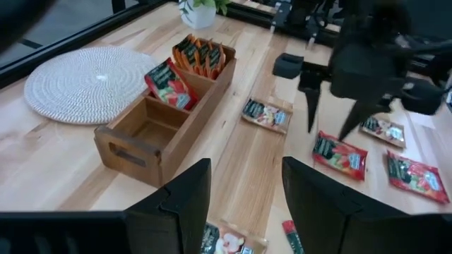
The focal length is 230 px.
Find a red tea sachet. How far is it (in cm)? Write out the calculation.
Location: (335, 154)
Edges: (315, 145), (365, 167)
Apparent span = sqrt((365 - 315)^2 + (167 - 145)^2) = 55 px
True span: about 7.5 cm
Depth = focal length * true span / apparent span = 230 * 7.5 / 55 = 31.4 cm
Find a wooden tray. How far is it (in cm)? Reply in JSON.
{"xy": [150, 123], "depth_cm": 31.0}
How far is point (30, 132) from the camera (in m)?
0.279
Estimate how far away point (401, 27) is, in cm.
18.0
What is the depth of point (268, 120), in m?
0.361
